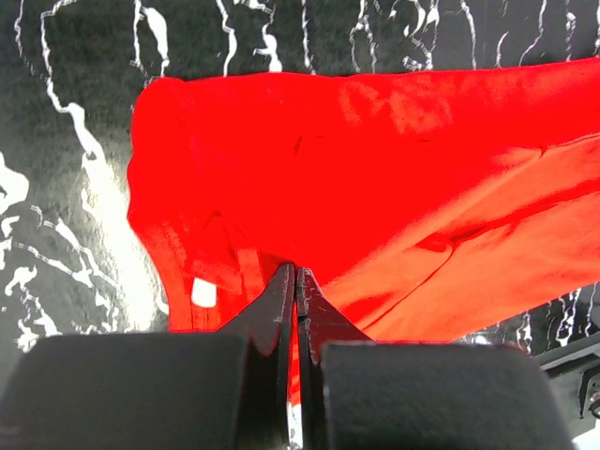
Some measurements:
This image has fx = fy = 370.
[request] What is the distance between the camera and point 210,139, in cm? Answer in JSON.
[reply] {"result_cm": 23.7}
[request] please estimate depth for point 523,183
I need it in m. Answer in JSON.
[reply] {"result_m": 0.332}
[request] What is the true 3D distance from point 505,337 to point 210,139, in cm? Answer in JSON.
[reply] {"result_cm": 36.9}
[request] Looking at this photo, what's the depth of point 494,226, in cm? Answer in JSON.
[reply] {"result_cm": 33.1}
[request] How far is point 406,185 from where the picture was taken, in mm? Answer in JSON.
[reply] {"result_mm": 277}
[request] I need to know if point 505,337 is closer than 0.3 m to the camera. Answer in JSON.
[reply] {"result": false}
